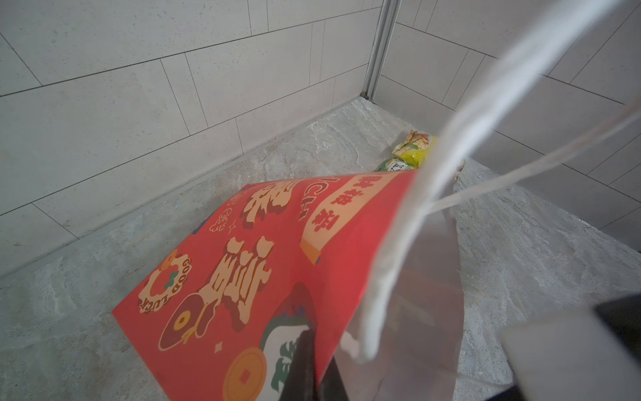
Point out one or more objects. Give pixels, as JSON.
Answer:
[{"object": "paper bag", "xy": [242, 278]}]

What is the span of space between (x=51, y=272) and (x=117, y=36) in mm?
321

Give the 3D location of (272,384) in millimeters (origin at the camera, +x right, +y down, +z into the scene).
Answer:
(-15, 59, 80)

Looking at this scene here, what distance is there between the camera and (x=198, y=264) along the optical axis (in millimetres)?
181

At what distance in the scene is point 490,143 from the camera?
60.1 centimetres

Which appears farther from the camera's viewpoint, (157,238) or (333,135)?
(333,135)

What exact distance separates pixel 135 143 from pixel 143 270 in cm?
20.0

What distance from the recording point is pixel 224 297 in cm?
13.5

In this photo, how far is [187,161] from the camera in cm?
45.3

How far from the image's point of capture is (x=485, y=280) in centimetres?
36.8

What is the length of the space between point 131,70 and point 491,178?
71.9cm

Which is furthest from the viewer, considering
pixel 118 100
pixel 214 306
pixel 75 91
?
pixel 118 100

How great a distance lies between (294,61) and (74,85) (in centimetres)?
36.7

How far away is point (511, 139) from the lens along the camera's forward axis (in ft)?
1.850

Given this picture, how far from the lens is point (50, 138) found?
12.01 inches

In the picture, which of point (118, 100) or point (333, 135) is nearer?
point (118, 100)

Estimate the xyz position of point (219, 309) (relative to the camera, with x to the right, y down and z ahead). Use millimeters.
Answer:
(-55, 56, 131)

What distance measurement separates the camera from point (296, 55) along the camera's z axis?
19.09 inches
